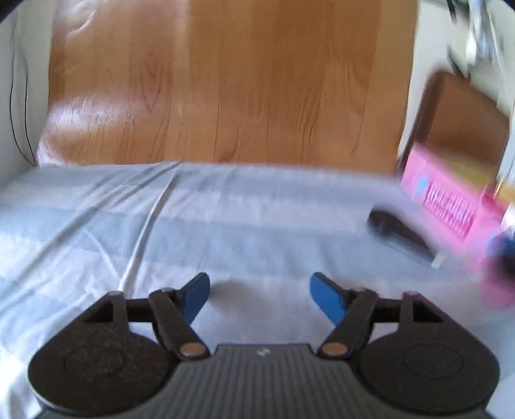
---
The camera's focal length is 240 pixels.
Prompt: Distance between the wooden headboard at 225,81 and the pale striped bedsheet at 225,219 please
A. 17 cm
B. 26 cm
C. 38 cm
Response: B

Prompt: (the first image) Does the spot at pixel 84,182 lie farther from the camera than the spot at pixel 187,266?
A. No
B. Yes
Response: B

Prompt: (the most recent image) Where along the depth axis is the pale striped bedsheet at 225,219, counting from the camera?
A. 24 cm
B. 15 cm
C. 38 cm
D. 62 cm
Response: A

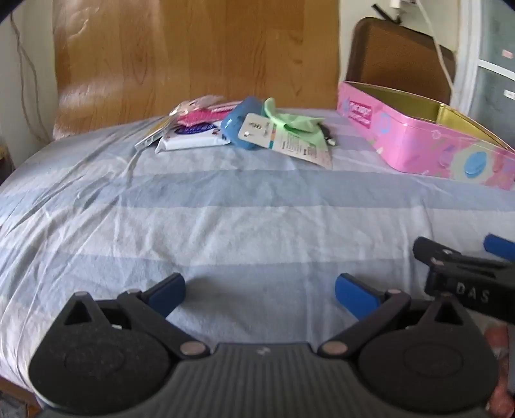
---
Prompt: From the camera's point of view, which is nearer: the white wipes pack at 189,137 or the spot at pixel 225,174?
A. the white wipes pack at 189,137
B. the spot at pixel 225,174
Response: B

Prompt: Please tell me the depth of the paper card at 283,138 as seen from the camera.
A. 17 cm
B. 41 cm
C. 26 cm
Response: C

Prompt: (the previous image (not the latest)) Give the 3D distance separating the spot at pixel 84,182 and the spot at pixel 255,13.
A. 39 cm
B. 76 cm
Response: A

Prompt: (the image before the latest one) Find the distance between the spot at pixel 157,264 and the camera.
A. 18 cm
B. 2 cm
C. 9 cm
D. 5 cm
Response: A

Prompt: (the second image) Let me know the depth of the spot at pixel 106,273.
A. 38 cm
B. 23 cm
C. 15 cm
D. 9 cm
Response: C

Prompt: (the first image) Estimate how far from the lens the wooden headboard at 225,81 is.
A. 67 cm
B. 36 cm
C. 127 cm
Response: B

